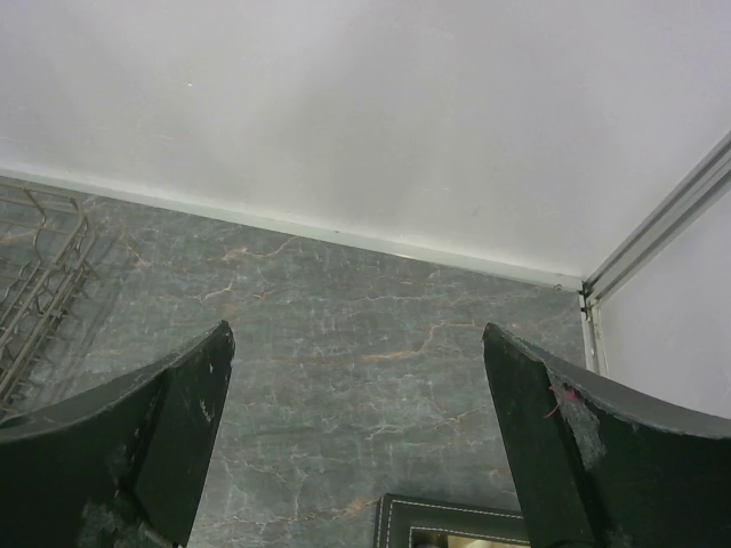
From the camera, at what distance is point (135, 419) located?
3.40 inches

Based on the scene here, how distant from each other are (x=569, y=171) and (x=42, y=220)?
70.3 cm

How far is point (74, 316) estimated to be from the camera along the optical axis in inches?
21.65

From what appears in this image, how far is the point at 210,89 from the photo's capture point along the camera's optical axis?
512 millimetres

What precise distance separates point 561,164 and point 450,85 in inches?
6.52

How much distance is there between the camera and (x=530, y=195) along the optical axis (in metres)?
0.562

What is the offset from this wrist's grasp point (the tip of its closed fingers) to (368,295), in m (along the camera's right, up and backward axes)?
(0.009, -0.007, -0.459)

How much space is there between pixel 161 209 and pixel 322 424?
0.394m

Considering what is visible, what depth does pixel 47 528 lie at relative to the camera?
6.5 centimetres

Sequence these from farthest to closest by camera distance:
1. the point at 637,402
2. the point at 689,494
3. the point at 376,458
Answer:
the point at 376,458, the point at 637,402, the point at 689,494

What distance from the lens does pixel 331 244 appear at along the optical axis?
648 millimetres

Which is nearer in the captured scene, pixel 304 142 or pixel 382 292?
pixel 304 142

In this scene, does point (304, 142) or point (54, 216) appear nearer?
point (304, 142)

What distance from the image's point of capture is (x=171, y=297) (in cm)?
57.7

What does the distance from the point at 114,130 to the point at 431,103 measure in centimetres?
41.7

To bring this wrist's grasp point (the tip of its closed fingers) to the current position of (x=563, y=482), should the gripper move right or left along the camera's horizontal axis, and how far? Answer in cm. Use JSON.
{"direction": "right", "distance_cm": 4.4}

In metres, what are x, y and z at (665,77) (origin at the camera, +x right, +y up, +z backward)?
(0.284, 0.186, -0.415)

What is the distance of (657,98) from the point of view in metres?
0.433

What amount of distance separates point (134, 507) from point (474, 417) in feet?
1.621

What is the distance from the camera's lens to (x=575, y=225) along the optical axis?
0.589 metres

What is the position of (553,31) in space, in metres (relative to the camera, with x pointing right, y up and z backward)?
(0.172, 0.221, -0.400)

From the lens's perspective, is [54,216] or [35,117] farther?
[54,216]

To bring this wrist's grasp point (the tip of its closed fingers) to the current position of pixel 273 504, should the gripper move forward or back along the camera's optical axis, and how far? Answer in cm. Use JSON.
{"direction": "forward", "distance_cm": 31.0}

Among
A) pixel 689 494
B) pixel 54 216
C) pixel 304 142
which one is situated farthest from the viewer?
pixel 54 216

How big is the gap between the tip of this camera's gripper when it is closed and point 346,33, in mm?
383

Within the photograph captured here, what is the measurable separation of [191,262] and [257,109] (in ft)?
0.743

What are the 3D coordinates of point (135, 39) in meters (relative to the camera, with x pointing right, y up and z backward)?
(-0.246, 0.254, -0.476)
